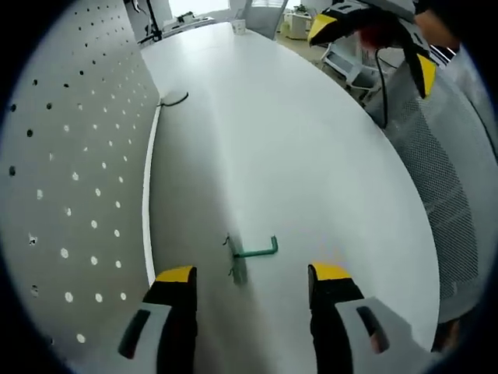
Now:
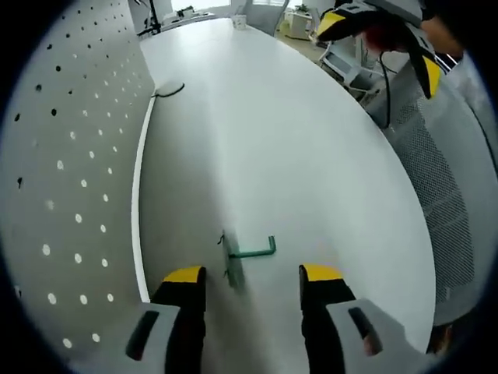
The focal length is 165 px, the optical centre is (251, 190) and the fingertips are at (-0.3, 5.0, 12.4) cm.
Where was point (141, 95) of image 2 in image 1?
[147, 105]
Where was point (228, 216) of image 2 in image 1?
[232, 218]
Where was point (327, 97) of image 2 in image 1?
[327, 99]
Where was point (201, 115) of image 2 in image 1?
[204, 122]
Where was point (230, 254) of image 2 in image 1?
[234, 254]
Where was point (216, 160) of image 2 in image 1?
[220, 166]
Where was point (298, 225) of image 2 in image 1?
[300, 226]
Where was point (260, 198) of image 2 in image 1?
[262, 201]
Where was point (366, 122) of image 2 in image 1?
[366, 122]
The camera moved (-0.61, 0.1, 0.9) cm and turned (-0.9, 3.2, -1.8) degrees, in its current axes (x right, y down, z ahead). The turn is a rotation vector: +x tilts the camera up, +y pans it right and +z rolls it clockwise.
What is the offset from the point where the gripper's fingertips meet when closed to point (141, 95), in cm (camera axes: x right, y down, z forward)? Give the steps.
Match in image 1: (147, 105)
Lens distortion: too large to triangulate
Estimated depth ≈ 17.1 cm
Right of the camera ≈ -16.1 cm
Down from the camera ≈ -13.9 cm
From the fingertips = (right, down, depth) - fingertips = (-16.1, -13.9, 17.1) - (-0.3, 5.0, 12.4) = (-15.8, -18.9, 4.7) cm
Would closing now pinch that exact spot? no
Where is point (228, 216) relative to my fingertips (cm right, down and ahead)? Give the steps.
Match in image 1: (232, 218)
Lens distortion: small
With the camera's turn undone = (232, 218) rotated by (0.9, -3.2, 1.8) degrees = (222, 215)
Shift in x = 222 - 228 = -6 px, too small to triangulate
Estimated depth ≈ 14.1 cm
Right of the camera = (x - centre x) × depth / focal length = (228 - 251) × 14.1 / 165 = -2.0 cm
Down from the camera = (y - centre y) × depth / focal length = (216 - 190) × 14.1 / 165 = 2.2 cm
From the fingertips = (right, down, depth) - fingertips = (-2.0, 2.2, 14.1) - (-0.3, 5.0, 12.4) = (-1.7, -2.8, 1.7) cm
Would closing now pinch that exact spot? no
